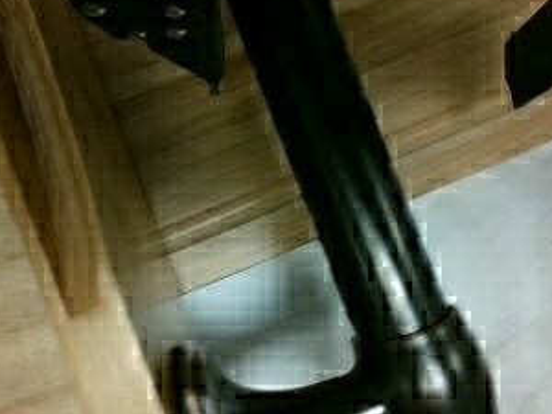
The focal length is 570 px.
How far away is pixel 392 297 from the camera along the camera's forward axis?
13.8 centimetres

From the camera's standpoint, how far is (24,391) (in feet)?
0.659

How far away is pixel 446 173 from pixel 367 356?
92mm

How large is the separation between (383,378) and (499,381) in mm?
101

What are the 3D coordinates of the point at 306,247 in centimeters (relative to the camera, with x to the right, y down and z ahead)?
(1.1, 1.5, 20.9)

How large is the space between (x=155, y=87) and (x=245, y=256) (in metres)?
0.067

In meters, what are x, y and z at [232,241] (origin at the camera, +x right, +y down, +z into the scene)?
(-0.015, 0.012, 0.200)

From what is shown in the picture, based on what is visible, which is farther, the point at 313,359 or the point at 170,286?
the point at 313,359

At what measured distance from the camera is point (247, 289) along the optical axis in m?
0.208

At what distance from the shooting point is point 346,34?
201 mm

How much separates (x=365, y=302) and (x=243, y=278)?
0.248 ft

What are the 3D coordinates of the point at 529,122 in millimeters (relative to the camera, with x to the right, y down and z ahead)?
(91, -31, 210)

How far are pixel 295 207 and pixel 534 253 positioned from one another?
0.309ft

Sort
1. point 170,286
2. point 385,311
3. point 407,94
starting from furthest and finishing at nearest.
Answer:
point 407,94
point 170,286
point 385,311

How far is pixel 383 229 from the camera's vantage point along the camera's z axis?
13.9 centimetres

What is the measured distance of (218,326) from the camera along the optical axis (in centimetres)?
20.7

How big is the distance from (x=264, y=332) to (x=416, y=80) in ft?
0.347

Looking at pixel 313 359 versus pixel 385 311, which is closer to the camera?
pixel 385 311

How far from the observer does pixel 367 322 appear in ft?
0.461

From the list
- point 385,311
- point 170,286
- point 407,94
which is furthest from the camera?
point 407,94

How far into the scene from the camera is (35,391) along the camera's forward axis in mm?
201

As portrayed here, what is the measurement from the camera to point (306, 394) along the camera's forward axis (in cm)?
14.0

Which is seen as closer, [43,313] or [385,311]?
[385,311]
